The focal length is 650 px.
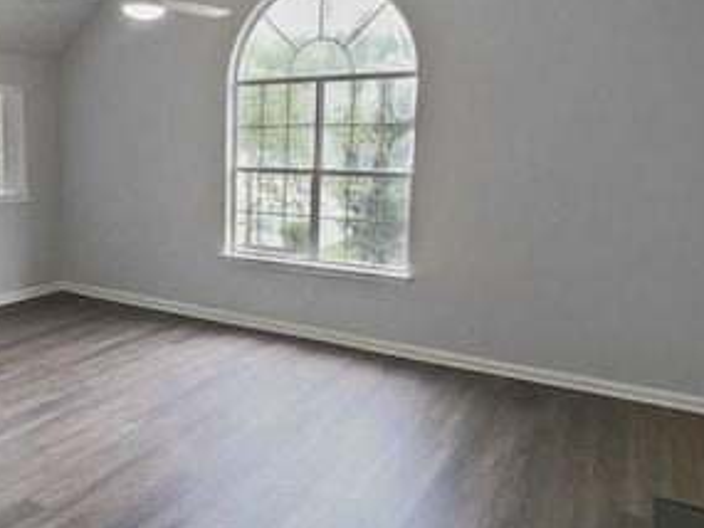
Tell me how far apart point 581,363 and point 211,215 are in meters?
2.94

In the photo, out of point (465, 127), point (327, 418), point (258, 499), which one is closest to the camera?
point (258, 499)

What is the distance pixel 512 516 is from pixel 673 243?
6.88 ft

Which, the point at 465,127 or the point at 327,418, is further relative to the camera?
the point at 465,127

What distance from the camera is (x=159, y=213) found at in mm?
5670

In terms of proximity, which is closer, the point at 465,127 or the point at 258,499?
the point at 258,499

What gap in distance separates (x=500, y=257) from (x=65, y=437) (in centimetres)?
297

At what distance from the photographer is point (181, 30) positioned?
527 cm

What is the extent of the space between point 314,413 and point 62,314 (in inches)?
114

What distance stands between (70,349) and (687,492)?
12.5 ft

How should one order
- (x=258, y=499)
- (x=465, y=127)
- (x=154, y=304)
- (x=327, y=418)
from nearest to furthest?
1. (x=258, y=499)
2. (x=327, y=418)
3. (x=465, y=127)
4. (x=154, y=304)

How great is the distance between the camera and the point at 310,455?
3.37 metres

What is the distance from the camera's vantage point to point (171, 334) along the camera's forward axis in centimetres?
515

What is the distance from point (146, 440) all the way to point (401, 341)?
86.4 inches

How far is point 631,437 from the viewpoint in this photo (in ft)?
13.0

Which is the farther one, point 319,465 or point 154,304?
point 154,304

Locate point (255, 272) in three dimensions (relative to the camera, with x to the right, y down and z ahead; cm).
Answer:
(-84, 6, 540)

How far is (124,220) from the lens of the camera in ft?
19.2

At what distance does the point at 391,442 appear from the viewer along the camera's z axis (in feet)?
11.8

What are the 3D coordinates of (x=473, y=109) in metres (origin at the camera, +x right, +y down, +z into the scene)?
(0.75, -1.04, 4.56)

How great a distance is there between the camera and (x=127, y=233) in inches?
231

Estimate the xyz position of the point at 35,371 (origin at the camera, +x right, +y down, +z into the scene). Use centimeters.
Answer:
(-215, 73, 414)

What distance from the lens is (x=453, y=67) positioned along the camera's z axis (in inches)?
179
